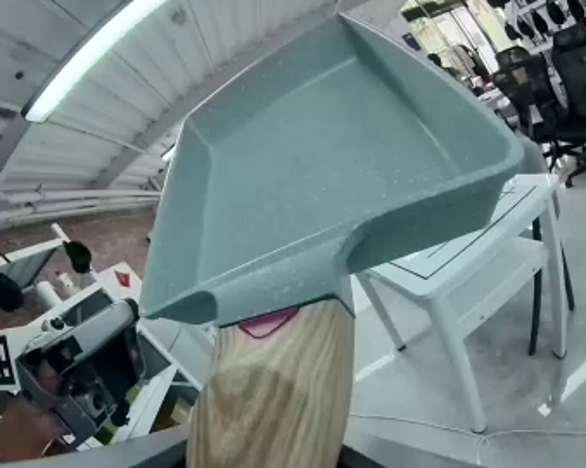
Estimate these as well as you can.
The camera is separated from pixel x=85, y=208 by two hundred eighty-seven centimetres.
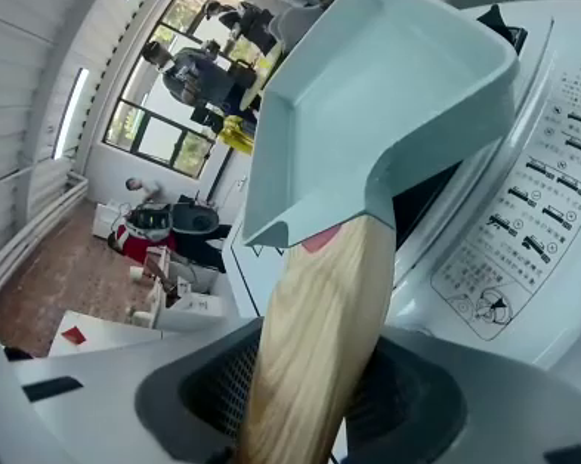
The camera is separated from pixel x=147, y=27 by two hundred eighty centimetres.
